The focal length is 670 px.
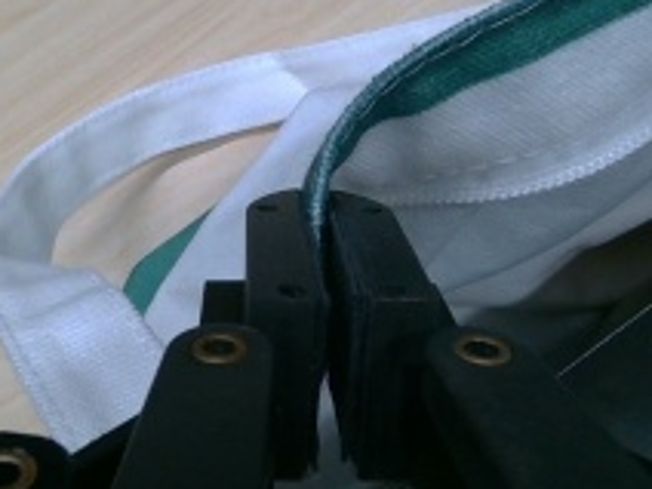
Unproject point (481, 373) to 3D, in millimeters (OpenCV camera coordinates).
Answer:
(16, 14, 73)

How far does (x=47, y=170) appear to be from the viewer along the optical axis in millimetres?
221

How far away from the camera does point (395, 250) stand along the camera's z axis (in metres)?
0.096

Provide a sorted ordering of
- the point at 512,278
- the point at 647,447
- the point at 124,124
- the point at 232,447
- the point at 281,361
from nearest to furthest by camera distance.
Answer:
the point at 232,447 < the point at 281,361 < the point at 647,447 < the point at 512,278 < the point at 124,124

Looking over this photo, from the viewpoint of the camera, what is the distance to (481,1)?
0.777 feet

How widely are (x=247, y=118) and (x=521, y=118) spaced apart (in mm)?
112

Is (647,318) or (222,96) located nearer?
(647,318)

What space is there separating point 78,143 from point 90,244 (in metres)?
0.035

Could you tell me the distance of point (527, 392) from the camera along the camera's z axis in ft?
0.232

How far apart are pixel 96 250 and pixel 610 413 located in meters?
0.164

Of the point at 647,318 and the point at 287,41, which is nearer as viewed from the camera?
the point at 647,318

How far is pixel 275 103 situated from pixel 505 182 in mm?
106

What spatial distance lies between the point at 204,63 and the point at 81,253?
3.21 inches

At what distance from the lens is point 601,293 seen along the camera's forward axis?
0.196m

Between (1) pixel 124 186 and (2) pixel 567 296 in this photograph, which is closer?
(2) pixel 567 296

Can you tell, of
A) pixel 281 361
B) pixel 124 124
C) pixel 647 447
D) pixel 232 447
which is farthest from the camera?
pixel 124 124

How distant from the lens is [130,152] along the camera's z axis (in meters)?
0.228

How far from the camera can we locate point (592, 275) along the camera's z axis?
0.642ft

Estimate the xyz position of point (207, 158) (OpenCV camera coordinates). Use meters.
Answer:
(-0.042, -0.030, 0.230)

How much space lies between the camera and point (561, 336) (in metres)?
0.197

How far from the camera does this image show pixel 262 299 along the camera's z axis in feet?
0.276

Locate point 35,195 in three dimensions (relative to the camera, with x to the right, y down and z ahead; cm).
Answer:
(-9.9, -1.7, 22.0)
